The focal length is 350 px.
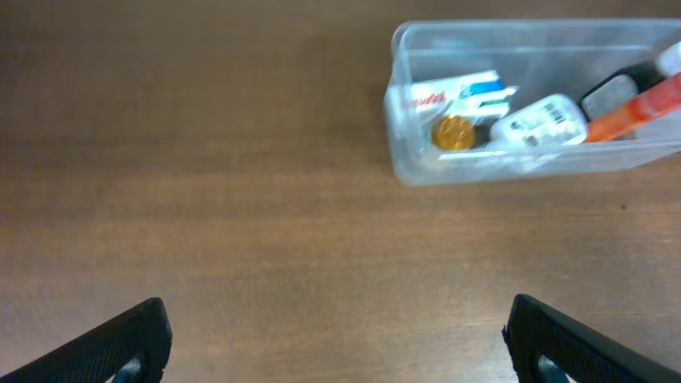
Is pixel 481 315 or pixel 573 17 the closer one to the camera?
pixel 481 315

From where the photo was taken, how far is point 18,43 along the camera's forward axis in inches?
14.90

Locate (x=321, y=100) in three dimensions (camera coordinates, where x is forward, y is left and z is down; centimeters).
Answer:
(39.5, 2.2, -10.2)

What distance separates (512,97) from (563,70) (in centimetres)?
6.0

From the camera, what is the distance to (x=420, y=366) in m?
0.32

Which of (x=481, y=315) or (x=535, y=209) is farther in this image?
(x=535, y=209)

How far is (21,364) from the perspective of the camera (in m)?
0.29

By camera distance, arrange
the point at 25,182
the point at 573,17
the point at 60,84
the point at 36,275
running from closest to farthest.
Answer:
1. the point at 36,275
2. the point at 25,182
3. the point at 60,84
4. the point at 573,17

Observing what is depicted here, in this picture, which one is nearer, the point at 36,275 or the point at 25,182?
the point at 36,275

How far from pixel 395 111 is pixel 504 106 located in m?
0.12

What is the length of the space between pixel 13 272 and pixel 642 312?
0.60m

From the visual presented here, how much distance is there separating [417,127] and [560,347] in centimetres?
23.1

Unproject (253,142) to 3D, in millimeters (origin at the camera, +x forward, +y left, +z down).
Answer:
(370, 92, -51)

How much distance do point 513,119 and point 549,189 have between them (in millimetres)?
91

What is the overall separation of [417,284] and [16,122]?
43.3 cm

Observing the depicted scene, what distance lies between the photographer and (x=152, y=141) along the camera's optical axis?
359 millimetres

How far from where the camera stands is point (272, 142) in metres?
0.37

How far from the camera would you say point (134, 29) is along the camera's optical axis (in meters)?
0.40

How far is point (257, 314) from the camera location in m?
0.32

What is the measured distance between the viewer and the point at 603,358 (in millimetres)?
62

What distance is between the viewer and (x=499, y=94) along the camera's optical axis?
1.212 feet

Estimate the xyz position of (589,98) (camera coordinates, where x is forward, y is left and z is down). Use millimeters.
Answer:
(409, -294, -110)

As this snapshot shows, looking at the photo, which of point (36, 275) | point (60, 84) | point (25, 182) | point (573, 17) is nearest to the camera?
point (36, 275)
